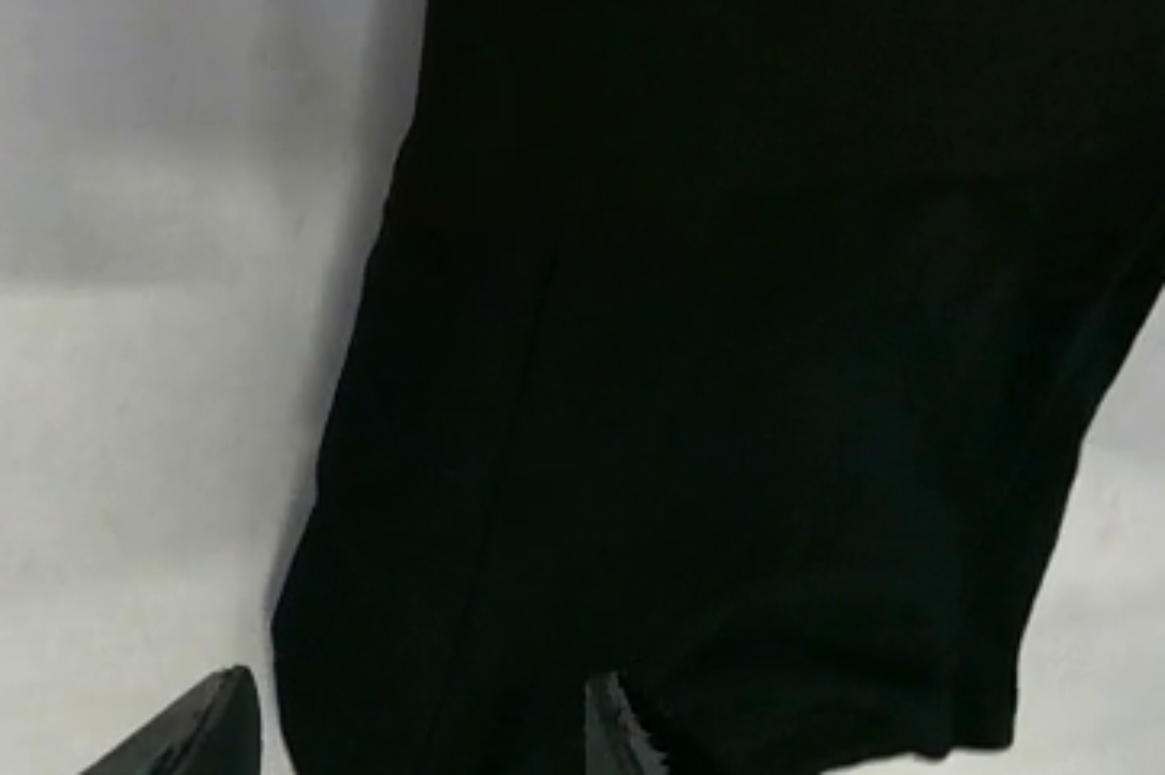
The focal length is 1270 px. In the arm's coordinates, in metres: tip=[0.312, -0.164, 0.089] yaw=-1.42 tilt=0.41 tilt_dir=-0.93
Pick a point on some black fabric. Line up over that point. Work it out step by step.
Black fabric: at (809, 172)
Going straight down, the gripper lands at: (277, 370)
Offset right in the picture ≈ 0.088 m
Offset up in the picture ≈ 0.024 m
Picture right, in the arm's axes = (cos(yaw), sin(yaw)) = (cos(-1.42), sin(-1.42)) = (0.150, -0.989)
Picture up, in the arm's axes = (-sin(yaw), cos(yaw)) = (0.989, 0.150)
Move = offset right × picture right + offset up × picture up = 0.088 × (0.150, -0.989) + 0.024 × (0.989, 0.150) = (0.037, -0.083) m
Goal = tip + move = (0.312, -0.164) + (0.037, -0.083) = (0.349, -0.247) m
Distance to move = √(0.037² + (-0.083)²) = 0.091 m
Lined up already (within 0.02 m)? 0.091 ≥ 0.02, so no
